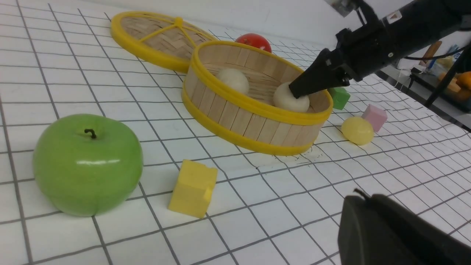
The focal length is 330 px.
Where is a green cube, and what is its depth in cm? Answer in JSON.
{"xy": [340, 96], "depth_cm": 63.8}
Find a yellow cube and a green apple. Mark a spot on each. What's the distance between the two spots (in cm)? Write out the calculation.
Yellow cube: pixel (190, 201), depth ≈ 29.8 cm
Green apple: pixel (87, 155), depth ≈ 23.5 cm
Difference across the image ≈ 7.8 cm
Depth difference = 29.8 - 23.5 = 6.3 cm
Distance = √(difference across the image² + depth difference²) = √(7.8² + 6.3²) = 10.0 cm
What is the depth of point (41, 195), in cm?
26.8
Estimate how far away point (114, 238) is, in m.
0.262
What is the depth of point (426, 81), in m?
1.256
